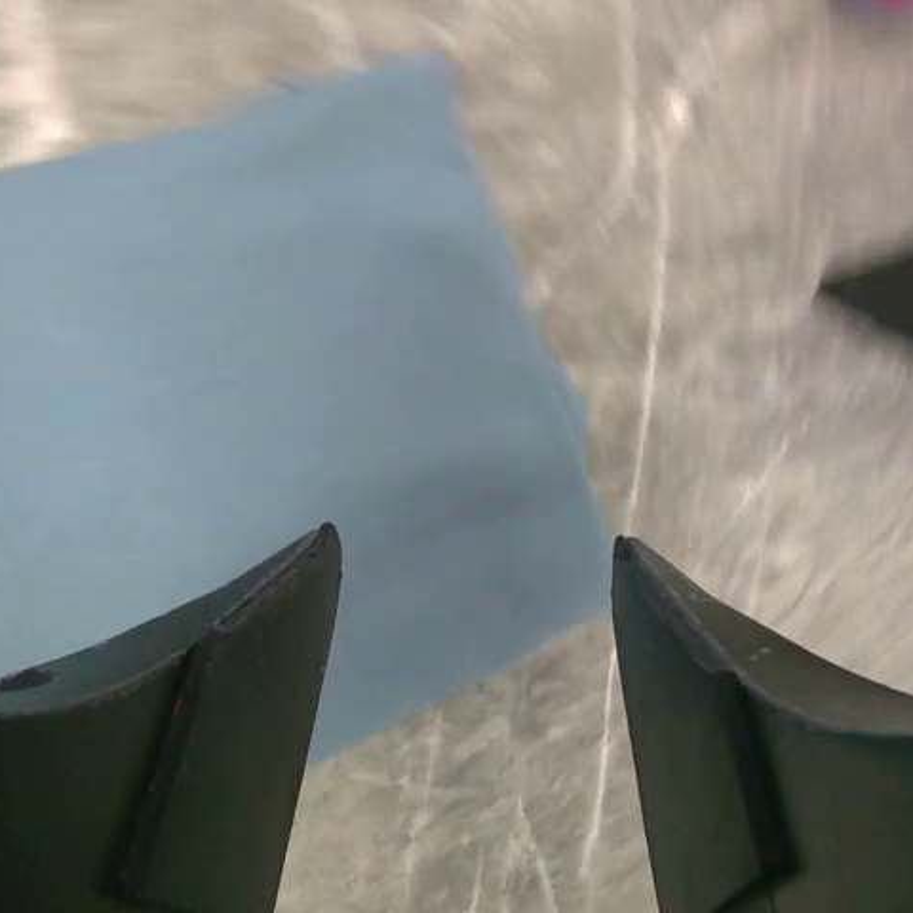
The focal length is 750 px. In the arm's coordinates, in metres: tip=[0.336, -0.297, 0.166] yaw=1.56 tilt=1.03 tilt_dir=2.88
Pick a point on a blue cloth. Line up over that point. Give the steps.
Blue cloth: at (191, 347)
Spot straight below the gripper: (338, 538)
Error right in the image ≈ -0.057 m
Error up in the image ≈ 0.069 m
Image right, in the arm's axes = (cos(yaw), sin(yaw)) = (cos(1.56), sin(1.56)) = (0.011, 1.000)
Image up, in the arm's axes = (-sin(yaw), cos(yaw)) = (-1.000, 0.011)
Move = error right × image right + error up × image up = -0.057 × (0.011, 1.000) + 0.069 × (-1.000, 0.011) = (-0.070, -0.056) m
New position = tip + move = (0.336, -0.297) + (-0.070, -0.056) = (0.266, -0.353) m
Length of the move = √((-0.070)² + (-0.056)²) = 0.090 m
Lined up to begin with (within 0.02 m)? 0.090 ≥ 0.02, so no
